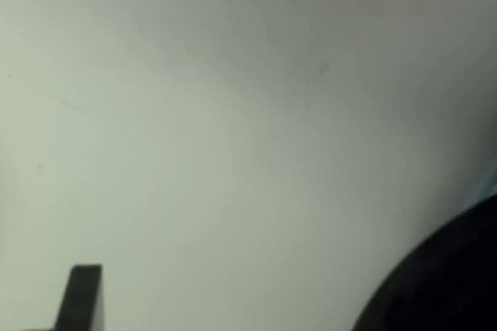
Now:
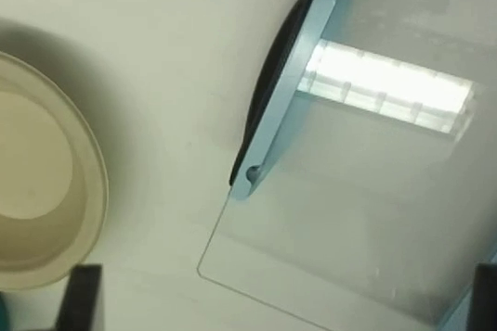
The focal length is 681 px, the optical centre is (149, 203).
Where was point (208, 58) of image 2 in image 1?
[64, 63]
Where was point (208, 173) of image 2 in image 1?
[63, 202]
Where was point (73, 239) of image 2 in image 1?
out of view
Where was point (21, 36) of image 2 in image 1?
out of view
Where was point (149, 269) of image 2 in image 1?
out of view
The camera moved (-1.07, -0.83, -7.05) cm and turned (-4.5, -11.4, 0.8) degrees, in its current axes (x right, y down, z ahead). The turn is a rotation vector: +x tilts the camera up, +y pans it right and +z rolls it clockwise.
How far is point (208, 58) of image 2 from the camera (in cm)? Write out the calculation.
Match in image 1: (64, 63)
Lens distortion: small
Without the rotation = (64, 63) rotated by (4.5, 11.4, -0.8) degrees = (197, 7)
Shift in y = 7 - 58 = -51 px
Pixels from centre = 7 - 203 = -196 px
Depth = (focal length · move down - pixels from centre · move ahead) / shift = (681 · (-0.83) - (-196) · (-7.05)) / (-51) = (-565.23 - 1381.8) / (-51) = -1947.03 / (-51) = 38.2 cm
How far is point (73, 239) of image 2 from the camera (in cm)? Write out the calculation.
Match in image 1: out of view, so can't triangulate
Estimated depth ≈ 41.2 cm
